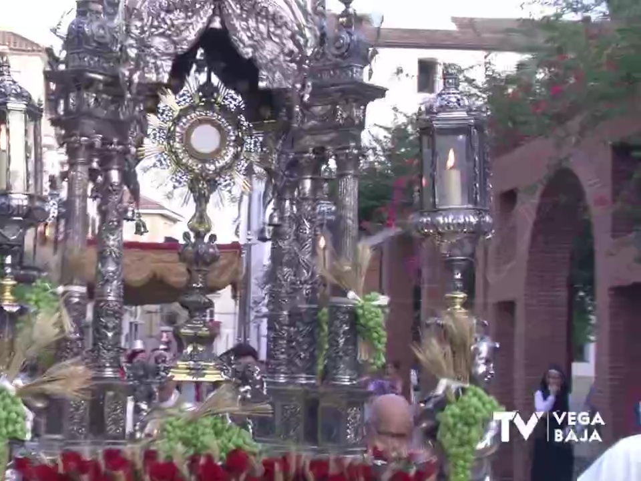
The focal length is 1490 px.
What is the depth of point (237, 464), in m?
7.496
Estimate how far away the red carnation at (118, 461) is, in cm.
751.6
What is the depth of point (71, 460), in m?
7.590
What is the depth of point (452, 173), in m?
10.141
